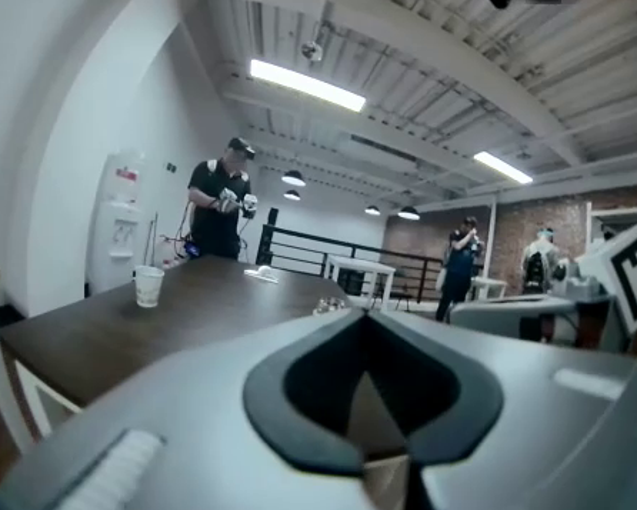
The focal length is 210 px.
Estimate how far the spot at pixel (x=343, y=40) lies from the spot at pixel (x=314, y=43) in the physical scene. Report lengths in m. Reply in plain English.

The spot at pixel (x=314, y=43) and the spot at pixel (x=343, y=40) are 0.652 meters apart.

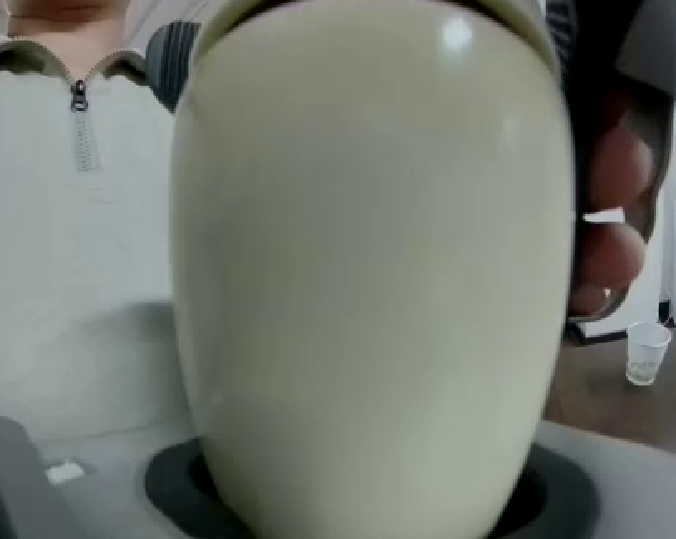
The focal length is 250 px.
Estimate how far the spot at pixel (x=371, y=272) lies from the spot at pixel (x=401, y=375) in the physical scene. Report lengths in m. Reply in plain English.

The spot at pixel (x=401, y=375) and the spot at pixel (x=371, y=272) are 0.022 meters apart.

